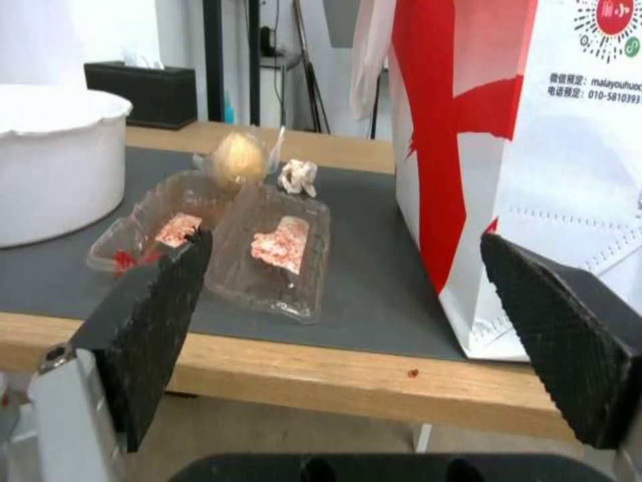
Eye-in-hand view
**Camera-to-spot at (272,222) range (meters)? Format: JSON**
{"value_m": 0.395}

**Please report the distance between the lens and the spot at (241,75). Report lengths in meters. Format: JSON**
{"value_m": 1.474}

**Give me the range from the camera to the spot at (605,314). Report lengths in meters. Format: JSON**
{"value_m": 0.075}

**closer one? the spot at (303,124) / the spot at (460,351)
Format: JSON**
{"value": "spot at (460,351)"}

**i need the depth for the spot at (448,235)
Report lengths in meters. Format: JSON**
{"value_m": 0.271}

